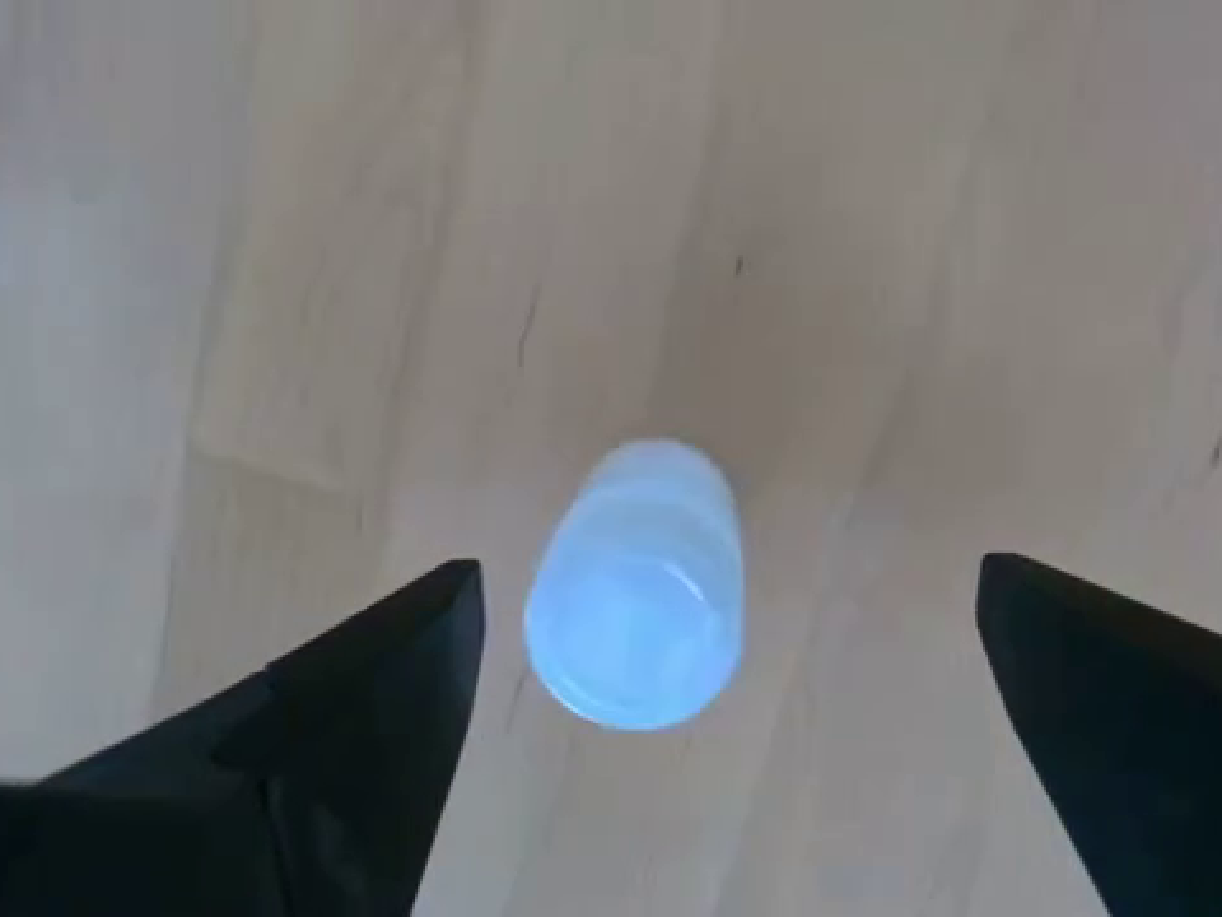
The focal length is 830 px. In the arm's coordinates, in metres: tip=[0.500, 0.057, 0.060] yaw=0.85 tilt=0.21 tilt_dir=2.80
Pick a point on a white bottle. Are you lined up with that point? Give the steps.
White bottle: pixel (635, 615)
Going straight down, the gripper lands at: (736, 565)
Error right in the image ≈ -0.014 m
Error up in the image ≈ -0.004 m
Image right, in the arm's axes = (cos(yaw), sin(yaw)) = (cos(0.85), sin(0.85)) = (0.660, 0.751)
Image up, in the arm's axes = (-sin(yaw), cos(yaw)) = (-0.751, 0.660)
Move = error right × image right + error up × image up = -0.014 × (0.660, 0.751) + (-0.004) × (-0.751, 0.660) = (-0.006, -0.013) m
New position = tip + move = (0.500, 0.057) + (-0.006, -0.013) = (0.494, 0.044) m
Distance to move = √((-0.006)² + (-0.013)²) = 0.014 m
Lined up (within 0.02 m)? 0.014 < 0.02, so yes
